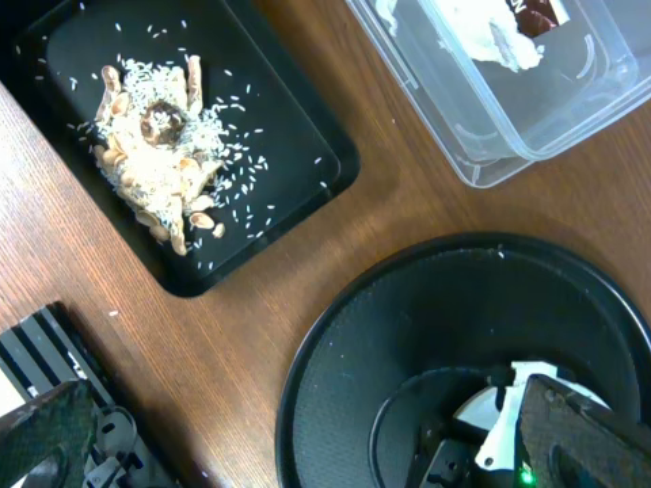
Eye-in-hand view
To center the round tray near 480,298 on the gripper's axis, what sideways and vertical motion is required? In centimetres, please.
Right 15.4 centimetres / down 14.8 centimetres
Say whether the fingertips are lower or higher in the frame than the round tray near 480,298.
Lower
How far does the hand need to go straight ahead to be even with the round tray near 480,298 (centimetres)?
Approximately 26.9 centimetres
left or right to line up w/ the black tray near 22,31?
Left
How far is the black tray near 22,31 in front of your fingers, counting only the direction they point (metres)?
Approximately 0.325 metres
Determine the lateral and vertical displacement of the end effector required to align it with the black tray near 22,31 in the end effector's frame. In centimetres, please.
Left 23.7 centimetres / up 7.2 centimetres
